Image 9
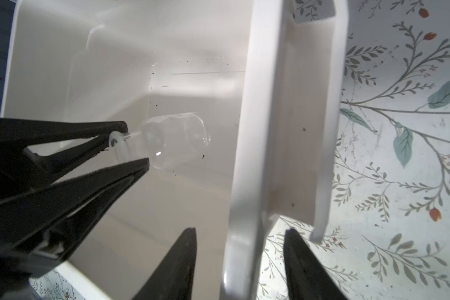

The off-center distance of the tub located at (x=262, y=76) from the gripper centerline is 1.0 cm to the right.
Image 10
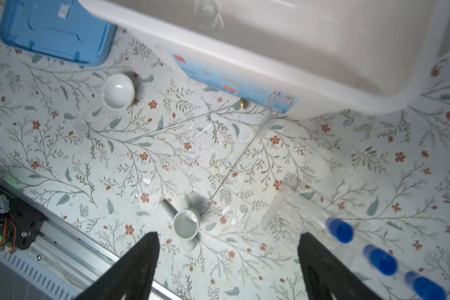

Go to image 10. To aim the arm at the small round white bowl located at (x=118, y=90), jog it 20.9 cm to the left and 3.1 cm up.
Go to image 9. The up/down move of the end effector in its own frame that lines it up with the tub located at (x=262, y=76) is 6.8 cm up.
